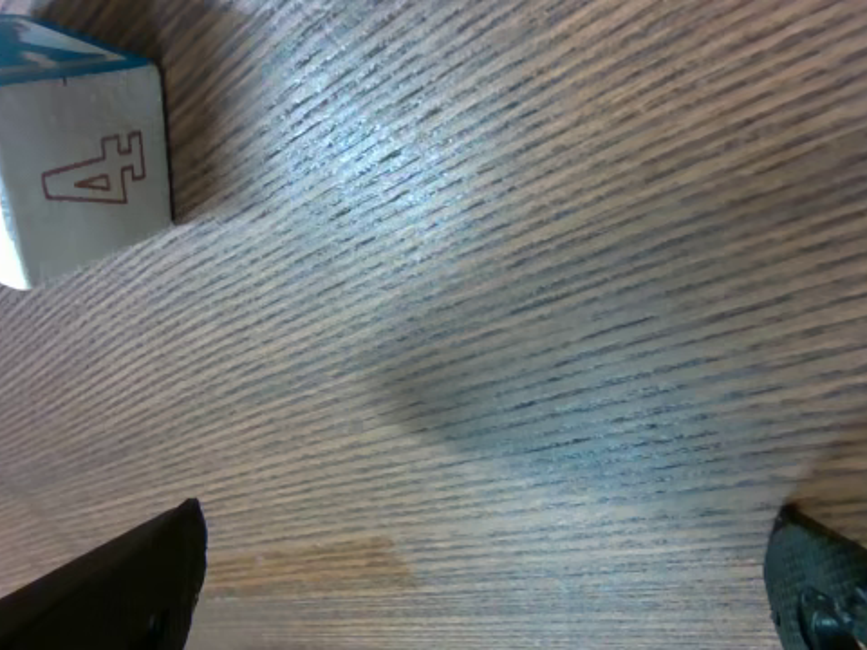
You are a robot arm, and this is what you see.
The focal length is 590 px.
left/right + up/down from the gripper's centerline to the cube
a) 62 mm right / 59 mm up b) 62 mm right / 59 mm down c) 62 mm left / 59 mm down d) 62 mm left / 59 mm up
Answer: d
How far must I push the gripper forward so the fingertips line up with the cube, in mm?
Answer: 12 mm
